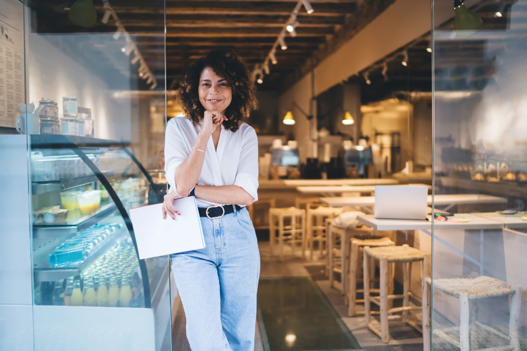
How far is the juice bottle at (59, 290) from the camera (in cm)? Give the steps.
Opposite edges: (59, 280), (58, 305)
Actual span ≈ 13.0 cm
Span in the image = √((59 - 58)² + (305 - 280)²) = 25 px
Focal length ≈ 380 px
Depth = focal length · actual span / span in the image = 380 · 13.0 / 25 = 197.6 cm
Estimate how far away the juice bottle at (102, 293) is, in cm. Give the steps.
Opposite edges: (103, 280), (103, 306)
Actual span ≈ 13.5 cm
Span in the image = 306 - 280 = 26 px
Depth = focal length · actual span / span in the image = 380 · 13.5 / 26 = 197.3 cm
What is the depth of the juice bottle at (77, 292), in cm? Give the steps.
Opposite edges: (77, 279), (77, 305)
Actual span ≈ 13.4 cm
Span in the image = 305 - 279 = 26 px
Depth = focal length · actual span / span in the image = 380 · 13.4 / 26 = 195.8 cm
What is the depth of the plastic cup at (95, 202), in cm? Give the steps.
Opposite edges: (94, 189), (96, 210)
Actual span ≈ 11.7 cm
Span in the image = √((96 - 94)² + (210 - 189)²) = 21 px
Depth = focal length · actual span / span in the image = 380 · 11.7 / 21 = 211.7 cm
